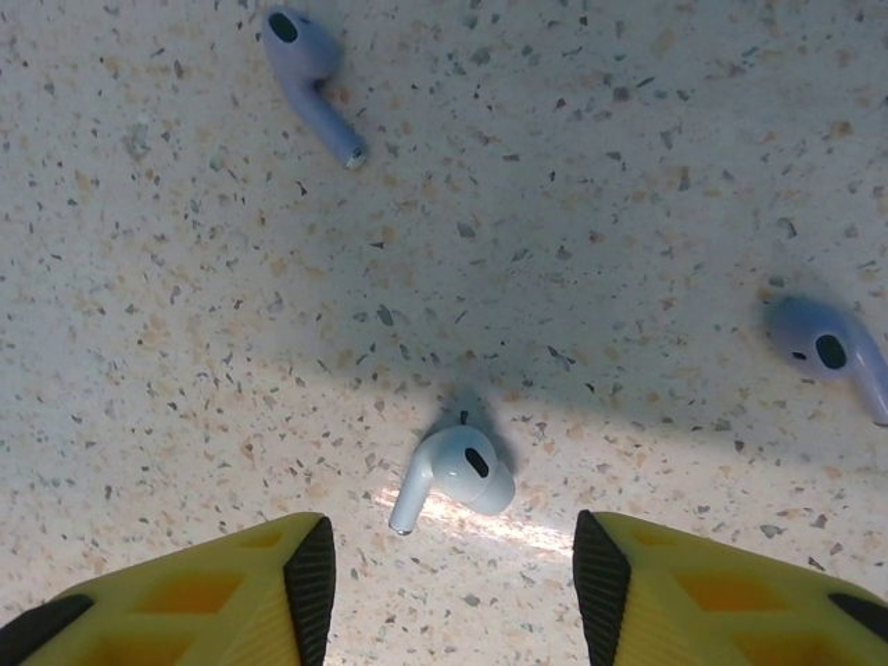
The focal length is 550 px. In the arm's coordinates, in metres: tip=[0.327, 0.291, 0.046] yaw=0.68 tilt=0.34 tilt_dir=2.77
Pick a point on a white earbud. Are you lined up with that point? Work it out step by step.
White earbud: at (458, 458)
Going straight down, the gripper lands at: (473, 481)
Gap right in the picture: about -0.003 m
Gap up in the picture: about 0.005 m
Picture right, in the arm's axes = (cos(yaw), sin(yaw)) = (cos(0.68), sin(0.68)) = (0.778, 0.629)
Picture up, in the arm's axes = (-sin(yaw), cos(yaw)) = (-0.629, 0.778)
Move = gap right * picture right + gap up * picture up = -0.003 * (0.778, 0.629) + 0.005 * (-0.629, 0.778) = (-0.005, 0.002) m
Goal = tip + move = (0.327, 0.291) + (-0.005, 0.002) = (0.322, 0.293) m
Length of the move = sqrt((-0.005)^2 + 0.002^2) = 0.005 m
Lined up (within 0.02 m)? 0.005 < 0.02, so yes
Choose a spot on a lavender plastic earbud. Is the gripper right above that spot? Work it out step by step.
Lavender plastic earbud: at (303, 54)
Going straight down, the gripper lands at: (473, 481)
Gap right in the picture: about -0.032 m
Gap up in the picture: about 0.086 m
Picture right, in the arm's axes = (cos(yaw), sin(yaw)) = (cos(0.68), sin(0.68)) = (0.778, 0.629)
Picture up, in the arm's axes = (-sin(yaw), cos(yaw)) = (-0.629, 0.778)
Move = gap right * picture right + gap up * picture up = -0.032 * (0.778, 0.629) + 0.086 * (-0.629, 0.778) = (-0.079, 0.047) m
Goal = tip + move = (0.327, 0.291) + (-0.079, 0.047) = (0.248, 0.338) m
Length of the move = sqrt((-0.079)^2 + 0.047^2) = 0.092 m
Lined up (within 0.02 m)? 0.092 >= 0.02, so no
